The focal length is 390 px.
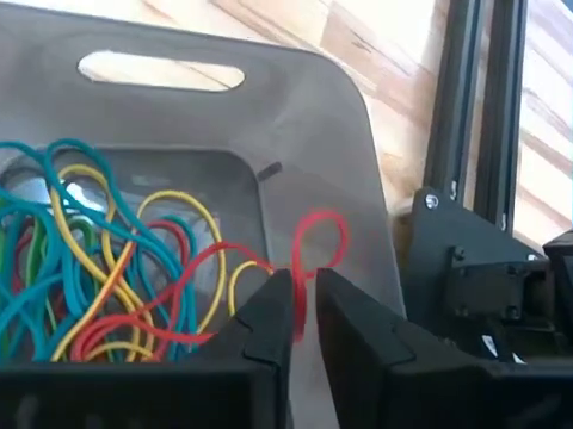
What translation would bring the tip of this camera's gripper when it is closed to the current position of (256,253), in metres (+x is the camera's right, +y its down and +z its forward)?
(-0.022, 0.002, 0.101)

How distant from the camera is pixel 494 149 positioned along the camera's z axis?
32.1 cm

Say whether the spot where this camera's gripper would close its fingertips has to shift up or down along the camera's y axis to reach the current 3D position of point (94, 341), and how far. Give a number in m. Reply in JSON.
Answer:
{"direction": "down", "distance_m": 0.029}

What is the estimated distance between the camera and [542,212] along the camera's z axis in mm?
369

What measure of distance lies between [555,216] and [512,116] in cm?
11.5

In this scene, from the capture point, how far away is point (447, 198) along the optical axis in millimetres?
262

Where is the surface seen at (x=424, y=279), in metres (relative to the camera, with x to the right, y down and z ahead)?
(0.083, 0.039, 0.238)

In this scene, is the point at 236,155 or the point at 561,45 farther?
the point at 561,45

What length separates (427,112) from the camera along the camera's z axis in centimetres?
31.1

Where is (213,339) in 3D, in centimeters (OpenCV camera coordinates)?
(-1.3, 2.1, 6.6)

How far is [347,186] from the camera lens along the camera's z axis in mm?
253

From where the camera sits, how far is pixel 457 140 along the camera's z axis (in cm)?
29.8

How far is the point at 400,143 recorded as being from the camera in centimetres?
28.8

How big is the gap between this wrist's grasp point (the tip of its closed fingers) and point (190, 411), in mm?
75

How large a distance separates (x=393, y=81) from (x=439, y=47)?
7.6cm

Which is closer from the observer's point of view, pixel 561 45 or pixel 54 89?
pixel 54 89

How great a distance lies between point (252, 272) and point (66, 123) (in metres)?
0.12

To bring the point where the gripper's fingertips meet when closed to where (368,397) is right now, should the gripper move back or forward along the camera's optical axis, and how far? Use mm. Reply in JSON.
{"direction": "back", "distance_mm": 42}

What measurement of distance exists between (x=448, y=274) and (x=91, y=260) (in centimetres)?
18.4

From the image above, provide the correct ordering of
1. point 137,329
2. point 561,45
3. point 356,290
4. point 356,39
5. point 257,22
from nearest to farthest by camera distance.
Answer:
point 356,290 → point 137,329 → point 257,22 → point 356,39 → point 561,45

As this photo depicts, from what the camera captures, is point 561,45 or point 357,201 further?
point 561,45

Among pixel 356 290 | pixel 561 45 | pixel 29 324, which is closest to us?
pixel 356 290

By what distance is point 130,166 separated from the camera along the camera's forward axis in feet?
0.61

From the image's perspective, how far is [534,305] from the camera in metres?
0.18

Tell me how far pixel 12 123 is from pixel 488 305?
237 mm

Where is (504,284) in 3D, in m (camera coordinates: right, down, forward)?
(0.108, 0.035, 0.196)

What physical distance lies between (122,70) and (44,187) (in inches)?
2.84
